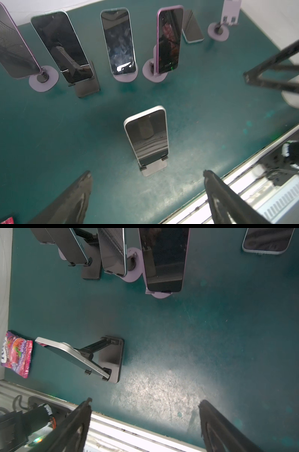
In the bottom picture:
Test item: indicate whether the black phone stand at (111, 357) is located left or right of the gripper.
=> Left
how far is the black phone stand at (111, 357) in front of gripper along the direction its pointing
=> Approx. 8.8 in
